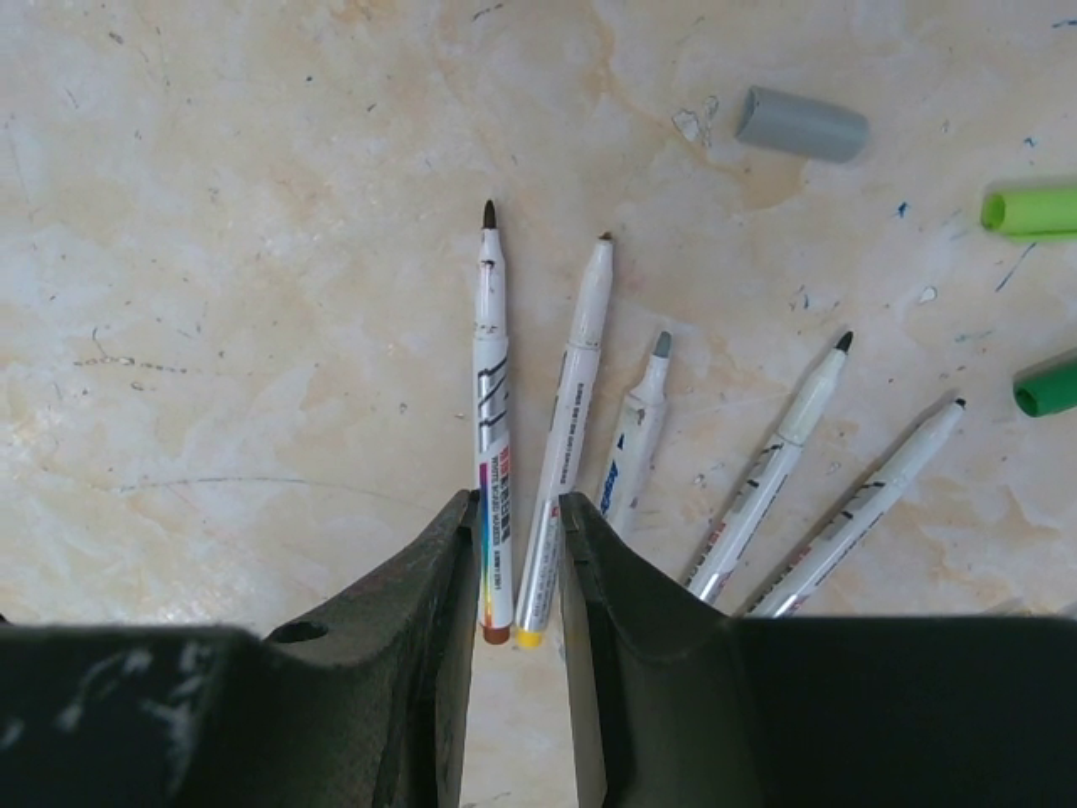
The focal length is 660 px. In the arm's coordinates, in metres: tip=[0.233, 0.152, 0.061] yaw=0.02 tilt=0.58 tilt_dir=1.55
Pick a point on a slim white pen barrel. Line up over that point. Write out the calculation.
Slim white pen barrel: at (719, 556)
Spot straight below the gripper: (519, 428)
Offset right in the image ~ 0.061 m
Offset up in the image ~ -0.039 m
Image right, in the arm's axes = (cos(yaw), sin(yaw)) = (cos(0.02), sin(0.02)) = (1.000, 0.020)
Image up, in the arm's axes = (-sin(yaw), cos(yaw)) = (-0.020, 1.000)
Move = offset right * image right + offset up * image up = 0.061 * (1.000, 0.020) + (-0.039) * (-0.020, 1.000) = (0.062, -0.038) m
New position = tip + move = (0.233, 0.152) + (0.062, -0.038) = (0.295, 0.114) m
Distance to move = sqrt(0.062**2 + (-0.038)**2) = 0.073 m
Lined up before the move (within 0.02 m)? 0.073 >= 0.02, so no
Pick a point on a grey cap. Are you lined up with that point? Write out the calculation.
Grey cap: at (783, 122)
Spot straight below the gripper: (519, 428)
Offset right in the image ~ 0.066 m
Offset up in the image ~ 0.084 m
Image right, in the arm's axes = (cos(yaw), sin(yaw)) = (cos(0.02), sin(0.02)) = (1.000, 0.020)
Image up, in the arm's axes = (-sin(yaw), cos(yaw)) = (-0.020, 1.000)
Move = offset right * image right + offset up * image up = 0.066 * (1.000, 0.020) + 0.084 * (-0.020, 1.000) = (0.064, 0.085) m
New position = tip + move = (0.233, 0.152) + (0.064, 0.085) = (0.297, 0.237) m
Distance to move = sqrt(0.064**2 + 0.085**2) = 0.106 m
Lined up (within 0.02 m)? 0.106 >= 0.02, so no
